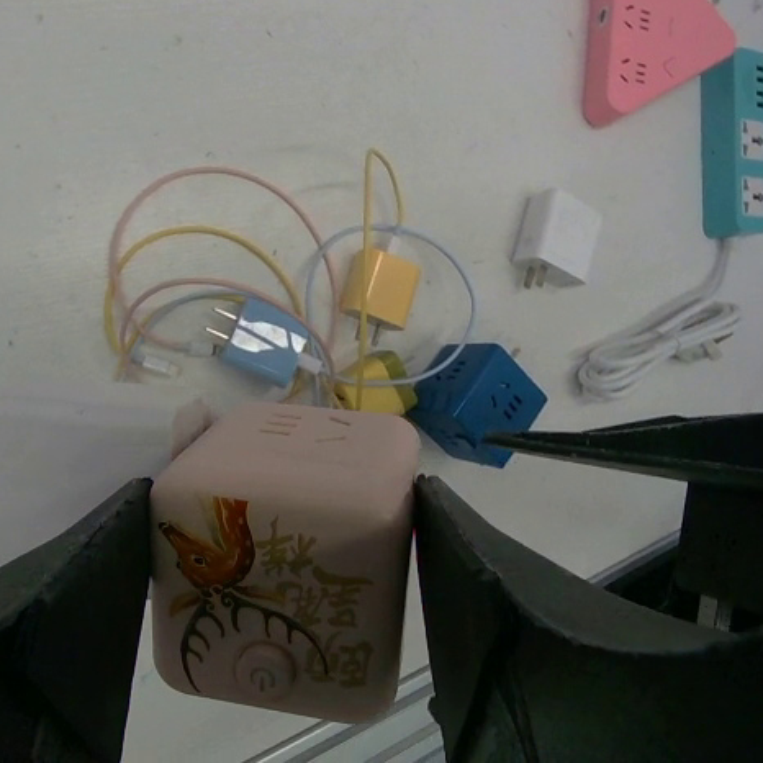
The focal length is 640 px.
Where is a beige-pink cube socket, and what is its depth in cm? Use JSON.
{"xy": [284, 513], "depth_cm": 12.7}
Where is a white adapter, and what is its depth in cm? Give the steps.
Position in the image: (560, 223)
Opposite edges: (546, 282), (568, 193)
Span in pixels = sqrt((568 - 546)^2 + (282 - 193)^2) = 92 px
Actual span ≈ 6.6 cm
Depth = focal length * actual span / span in pixels = 640 * 6.6 / 92 = 45.9 cm
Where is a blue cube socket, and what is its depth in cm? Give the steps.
Position in the image: (483, 395)
Opposite edges: (442, 445), (516, 364)
Span in pixels = sqrt((516 - 442)^2 + (445 - 364)^2) = 110 px
Actual span ≈ 7.3 cm
Depth = focal length * actual span / span in pixels = 640 * 7.3 / 110 = 42.5 cm
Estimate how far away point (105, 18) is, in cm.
35.8
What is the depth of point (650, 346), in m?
0.513
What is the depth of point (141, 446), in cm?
15.5
